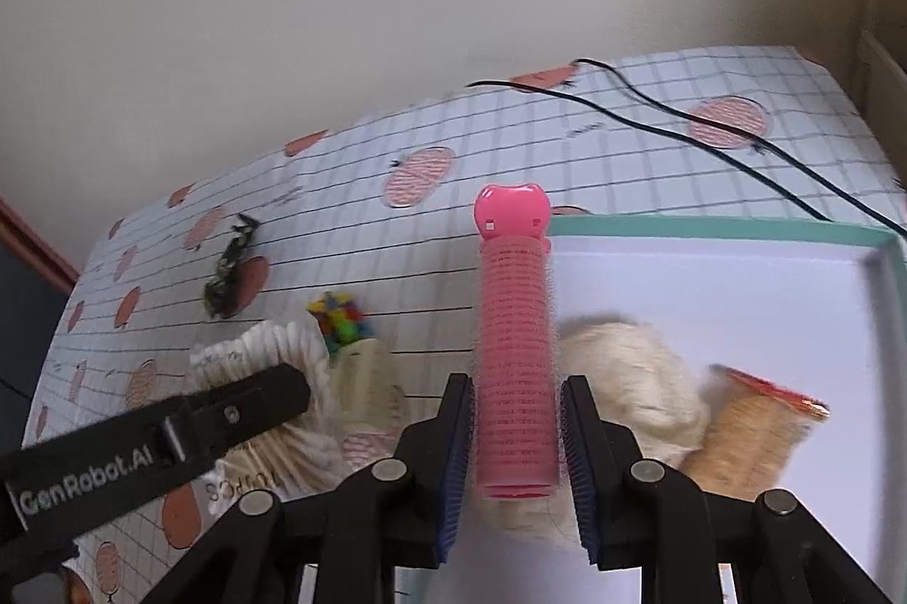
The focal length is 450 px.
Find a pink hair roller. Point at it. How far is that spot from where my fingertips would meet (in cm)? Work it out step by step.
Where the fingertips would meet: pixel (515, 392), depth ~ 12.9 cm
Pink hair roller: pixel (518, 453), depth ~ 10.6 cm
Ahead = object depth - fingertip depth = 10.6 - 12.9 = -2.3 cm
Right of the fingertips ~ 0.1 cm
Down from the fingertips ~ 1.0 cm
Total distance = sqrt(ahead**2 + right**2 + down**2) = sqrt((-2.3)**2 + 0.1**2 + 1.0**2) = 2.5 cm
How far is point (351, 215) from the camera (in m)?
0.37
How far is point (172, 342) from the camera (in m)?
0.36
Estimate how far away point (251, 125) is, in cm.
51.8
